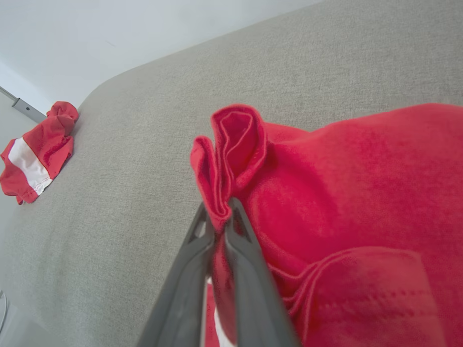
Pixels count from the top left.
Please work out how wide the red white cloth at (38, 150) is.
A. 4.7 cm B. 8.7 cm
B
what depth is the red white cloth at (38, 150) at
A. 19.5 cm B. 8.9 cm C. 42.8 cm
C
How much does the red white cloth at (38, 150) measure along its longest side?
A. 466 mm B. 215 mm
B
